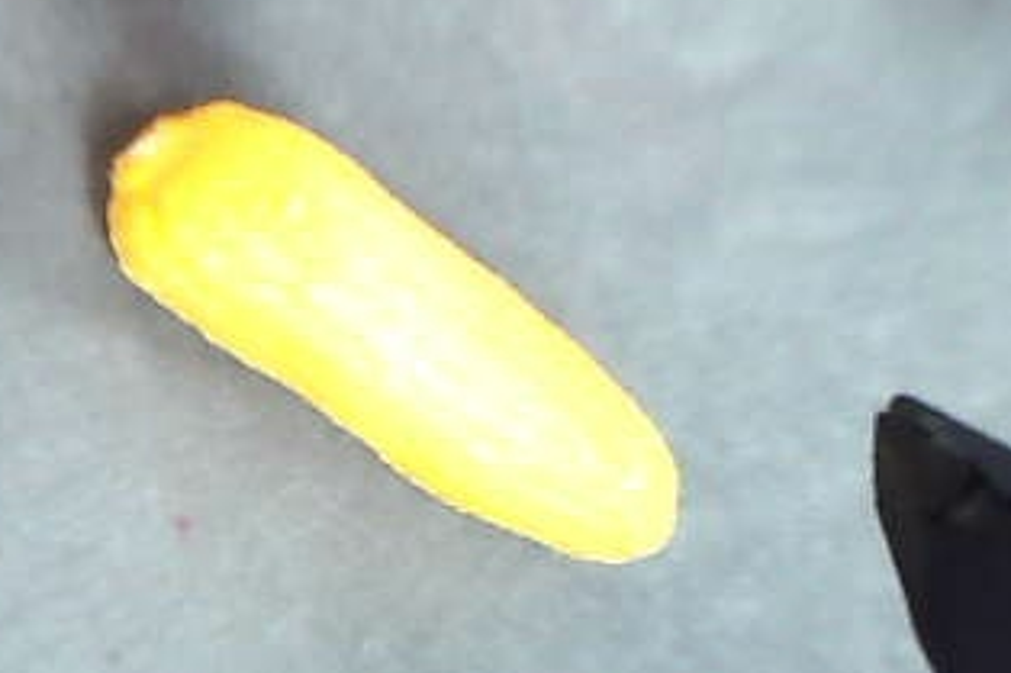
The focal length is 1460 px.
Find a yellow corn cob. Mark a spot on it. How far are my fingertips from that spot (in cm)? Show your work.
Where the fingertips would meet: at (387, 452), depth ≈ 13.3 cm
Yellow corn cob: at (246, 220), depth ≈ 25.5 cm
Forward = object depth - fingertip depth = 25.5 - 13.3 = 12.2 cm
Right of the fingertips ≈ -2.5 cm
Down from the fingertips ≈ -1.6 cm
Total distance = √(forward² + right² + down²) = √(12.2² + (-2.5)² + (-1.6)²) = 12.6 cm
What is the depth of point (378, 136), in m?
0.321
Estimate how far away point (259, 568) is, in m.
0.282
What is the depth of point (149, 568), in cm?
27.3
